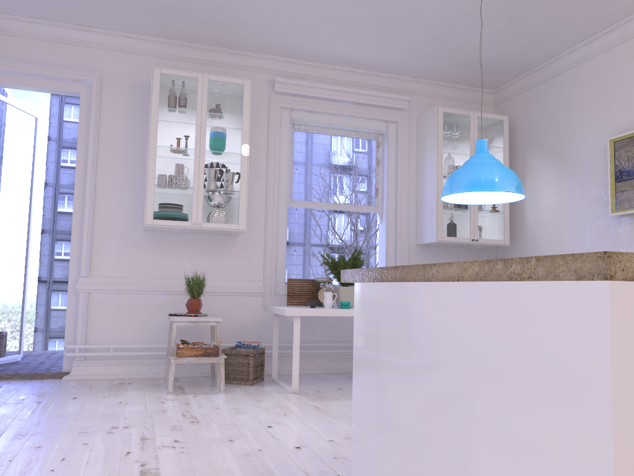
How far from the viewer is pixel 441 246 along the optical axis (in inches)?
221

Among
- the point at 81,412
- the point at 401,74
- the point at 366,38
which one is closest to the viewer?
the point at 81,412

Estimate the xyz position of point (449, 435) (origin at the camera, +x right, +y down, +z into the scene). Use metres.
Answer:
(0.30, 0.44, 1.23)

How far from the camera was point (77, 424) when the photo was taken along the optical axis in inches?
119

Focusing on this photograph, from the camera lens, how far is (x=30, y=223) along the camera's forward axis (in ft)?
17.5

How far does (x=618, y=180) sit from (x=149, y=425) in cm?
380

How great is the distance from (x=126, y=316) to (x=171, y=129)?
1607 millimetres

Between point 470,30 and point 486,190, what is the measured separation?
1.80 m

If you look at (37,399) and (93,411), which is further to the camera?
(37,399)

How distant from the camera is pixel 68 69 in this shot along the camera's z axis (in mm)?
4596

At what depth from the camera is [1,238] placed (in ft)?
16.3

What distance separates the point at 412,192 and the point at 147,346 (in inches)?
115

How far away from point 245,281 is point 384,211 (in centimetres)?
159

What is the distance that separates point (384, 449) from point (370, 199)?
4.16m

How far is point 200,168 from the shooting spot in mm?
4517

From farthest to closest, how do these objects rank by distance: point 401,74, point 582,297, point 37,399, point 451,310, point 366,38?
point 401,74 > point 366,38 > point 37,399 > point 451,310 > point 582,297

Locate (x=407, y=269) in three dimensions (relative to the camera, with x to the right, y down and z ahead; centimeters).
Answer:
(24, 8, 146)

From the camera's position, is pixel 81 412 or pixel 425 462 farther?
pixel 81 412

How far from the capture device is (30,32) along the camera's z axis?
4557 mm

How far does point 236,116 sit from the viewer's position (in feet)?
15.2

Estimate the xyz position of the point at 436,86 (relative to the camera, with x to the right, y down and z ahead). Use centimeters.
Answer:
(124, -157, 571)

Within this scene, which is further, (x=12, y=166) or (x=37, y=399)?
(x=12, y=166)

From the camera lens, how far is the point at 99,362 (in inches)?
178
